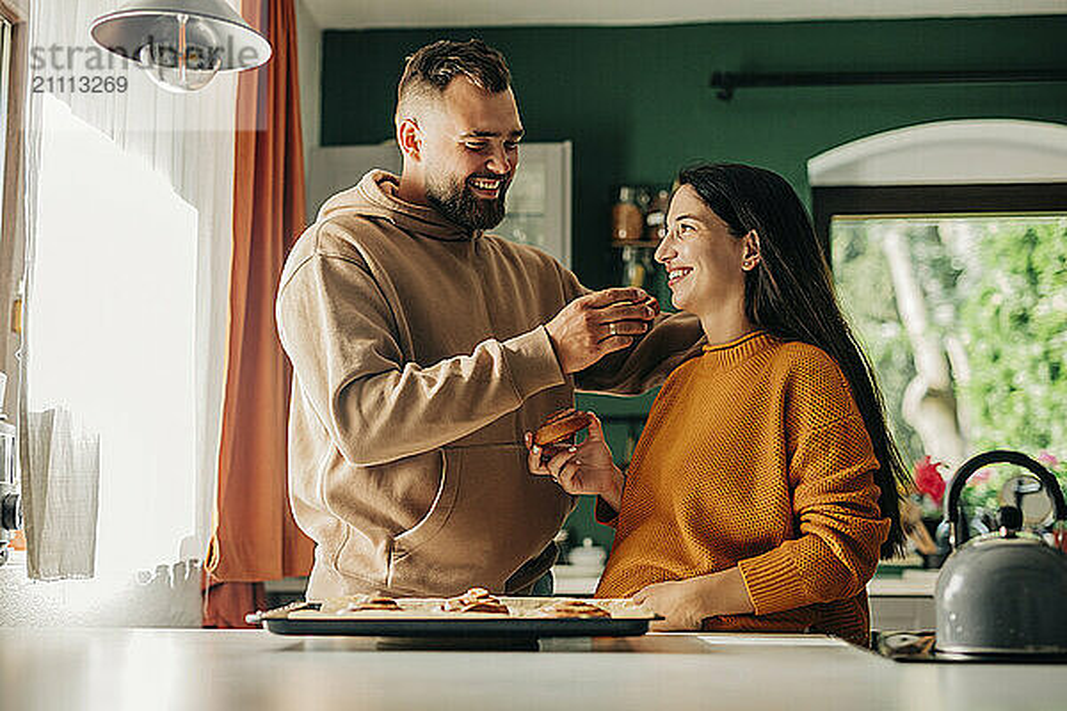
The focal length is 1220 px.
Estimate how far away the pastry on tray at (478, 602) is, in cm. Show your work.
Endpoints: (441, 606), (508, 609)
Real size ~ 7.0 cm
Apparent size = sqrt((508 - 441)**2 + (609 - 606)**2) = 67 px
Depth = focal length * real size / apparent size = 1220 * 7.0 / 67 = 127.5 cm
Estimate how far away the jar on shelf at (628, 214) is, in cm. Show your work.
Endpoints: (627, 186), (626, 243)
Real size ~ 19.9 cm
Apparent size = sqrt((627 - 626)**2 + (243 - 186)**2) = 57 px
Depth = focal length * real size / apparent size = 1220 * 19.9 / 57 = 425.9 cm
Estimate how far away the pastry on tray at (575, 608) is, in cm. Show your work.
Endpoints: (540, 610), (608, 611)
Real size ~ 6.8 cm
Apparent size = sqrt((608 - 540)**2 + (611 - 610)**2) = 68 px
Depth = focal length * real size / apparent size = 1220 * 6.8 / 68 = 122.0 cm
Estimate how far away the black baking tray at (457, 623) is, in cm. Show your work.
Endpoints: (246, 618), (652, 618)
Real size ~ 38.5 cm
Apparent size = 652 - 246 = 406 px
Depth = focal length * real size / apparent size = 1220 * 38.5 / 406 = 115.7 cm
